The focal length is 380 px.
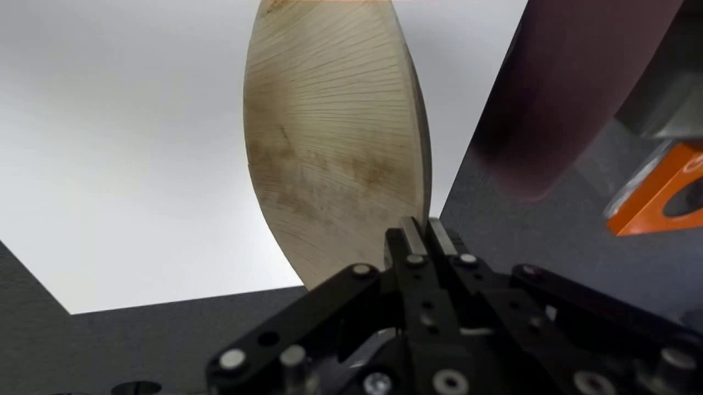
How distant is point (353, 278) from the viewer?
0.387 feet

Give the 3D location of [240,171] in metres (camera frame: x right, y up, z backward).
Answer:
(-0.161, 0.038, -0.576)

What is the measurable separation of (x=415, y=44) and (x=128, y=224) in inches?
20.31

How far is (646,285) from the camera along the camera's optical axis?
2053mm

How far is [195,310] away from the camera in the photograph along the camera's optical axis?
1428 millimetres

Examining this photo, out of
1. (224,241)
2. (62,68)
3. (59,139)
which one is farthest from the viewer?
(224,241)

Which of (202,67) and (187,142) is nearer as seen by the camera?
(202,67)

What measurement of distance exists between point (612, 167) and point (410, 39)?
1052 millimetres

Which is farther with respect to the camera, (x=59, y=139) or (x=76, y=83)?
(x=59, y=139)

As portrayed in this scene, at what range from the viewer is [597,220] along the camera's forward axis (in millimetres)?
1481

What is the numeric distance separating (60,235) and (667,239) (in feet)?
7.32

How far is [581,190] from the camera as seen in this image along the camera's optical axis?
1.32 meters

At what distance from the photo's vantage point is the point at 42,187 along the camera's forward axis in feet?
1.72

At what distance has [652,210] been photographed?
1197 mm

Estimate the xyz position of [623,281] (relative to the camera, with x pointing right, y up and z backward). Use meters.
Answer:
(1.438, -0.440, -1.952)

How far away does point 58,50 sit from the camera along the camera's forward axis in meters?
0.41

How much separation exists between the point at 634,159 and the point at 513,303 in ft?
4.42

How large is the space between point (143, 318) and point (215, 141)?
3.798ft

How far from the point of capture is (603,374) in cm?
7.3

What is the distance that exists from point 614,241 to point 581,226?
0.938 feet

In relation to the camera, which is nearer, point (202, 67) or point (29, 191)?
point (202, 67)

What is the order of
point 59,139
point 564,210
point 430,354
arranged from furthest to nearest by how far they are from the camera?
point 564,210
point 59,139
point 430,354

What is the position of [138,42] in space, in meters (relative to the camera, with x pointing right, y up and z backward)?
(-0.229, 0.171, -0.415)
